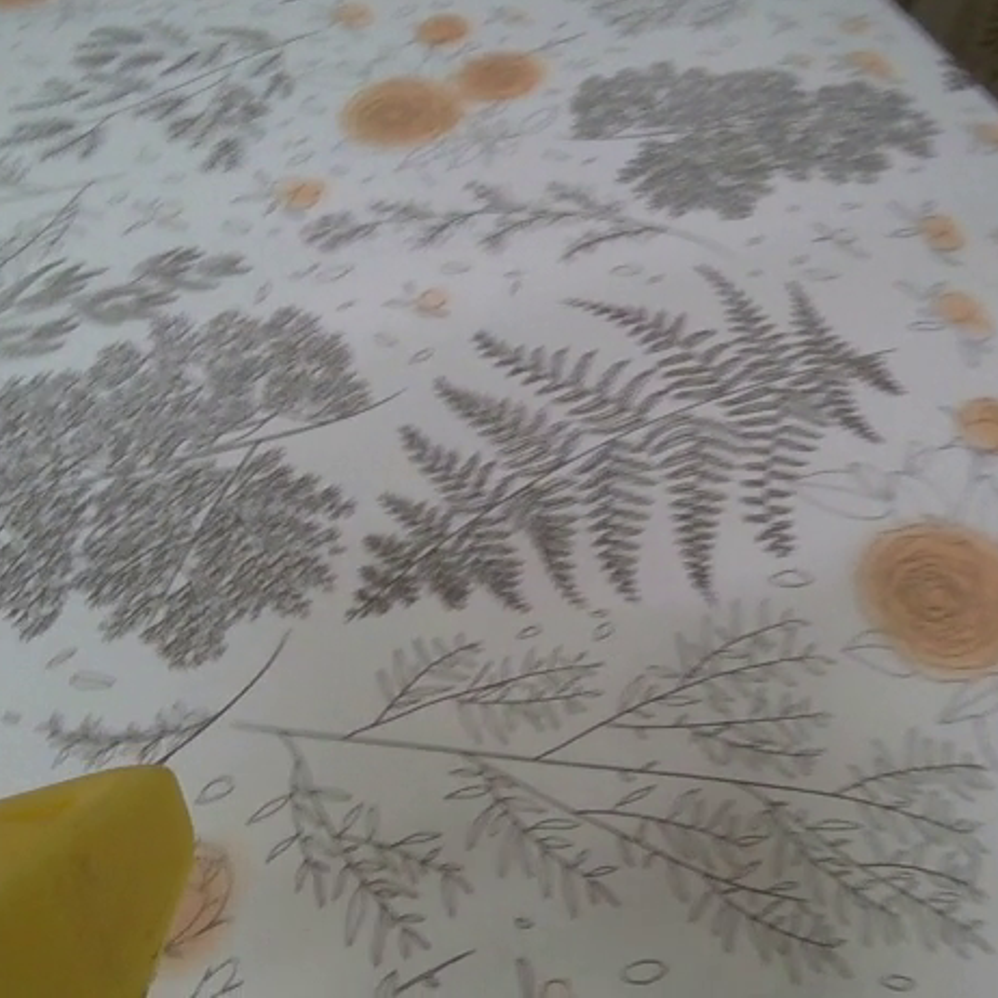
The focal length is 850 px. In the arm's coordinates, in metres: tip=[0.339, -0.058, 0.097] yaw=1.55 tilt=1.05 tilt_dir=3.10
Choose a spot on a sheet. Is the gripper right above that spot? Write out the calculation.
Sheet: at (558, 426)
Spot straight below the gripper: (592, 913)
Offset right in the picture: about -0.007 m
Offset up in the picture: about 0.117 m
Picture right, in the arm's axes = (cos(yaw), sin(yaw)) = (cos(1.55), sin(1.55)) = (0.021, 1.000)
Picture up, in the arm's axes = (-sin(yaw), cos(yaw)) = (-1.000, 0.021)
Move = offset right * picture right + offset up * picture up = -0.007 * (0.021, 1.000) + 0.117 * (-1.000, 0.021) = (-0.117, -0.005) m
Target = tip + move = (0.339, -0.058) + (-0.117, -0.005) = (0.222, -0.063) m
Distance to move = sqrt((-0.117)^2 + (-0.005)^2) = 0.117 m
Lined up (within 0.02 m)? 0.117 >= 0.02, so no
